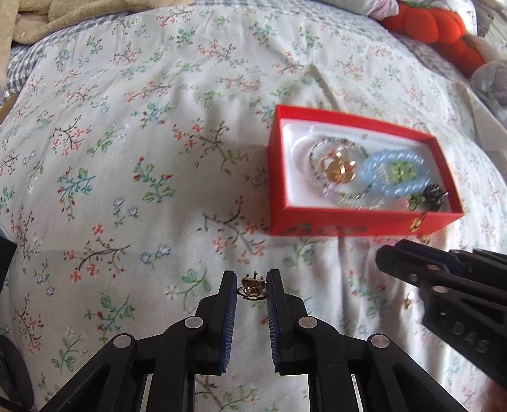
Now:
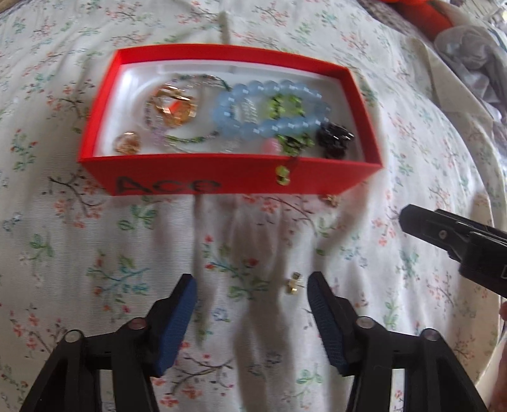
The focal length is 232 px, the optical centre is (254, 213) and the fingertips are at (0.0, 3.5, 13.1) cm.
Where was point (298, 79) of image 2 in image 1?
[405, 145]
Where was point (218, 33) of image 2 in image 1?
[321, 89]
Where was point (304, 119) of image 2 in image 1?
[417, 181]
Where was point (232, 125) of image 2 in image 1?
[379, 186]
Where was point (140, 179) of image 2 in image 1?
[316, 225]
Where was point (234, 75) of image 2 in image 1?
[366, 141]
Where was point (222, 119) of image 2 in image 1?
[371, 181]
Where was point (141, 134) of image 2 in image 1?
[311, 187]
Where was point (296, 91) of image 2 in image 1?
[410, 159]
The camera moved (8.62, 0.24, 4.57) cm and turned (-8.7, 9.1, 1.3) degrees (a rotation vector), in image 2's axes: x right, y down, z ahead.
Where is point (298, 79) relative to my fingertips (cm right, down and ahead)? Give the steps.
In image 1: (405, 145)
Lens distortion: too large to triangulate
Depth by eye ≈ 15.5 cm
Right of the camera ≈ 3.4 cm
Down from the camera ≈ -10.3 cm
From the fingertips = (right, down, depth) − fingertips = (3.4, -10.3, 15.5) − (0.0, 3.5, 13.1) = (3.4, -13.8, 2.4) cm
Is that point where the fingertips would close? no
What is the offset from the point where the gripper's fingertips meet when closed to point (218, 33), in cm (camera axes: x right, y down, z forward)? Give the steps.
In image 1: (321, 89)
Lens distortion: too large to triangulate
Depth by eye ≈ 21.0 cm
Right of the camera ≈ -4.2 cm
Down from the camera ≈ -21.2 cm
From the fingertips = (right, down, depth) − fingertips = (-4.2, -21.2, 21.0) − (0.0, 3.5, 13.1) = (-4.2, -24.7, 7.9) cm
Is that point where the fingertips would close? no
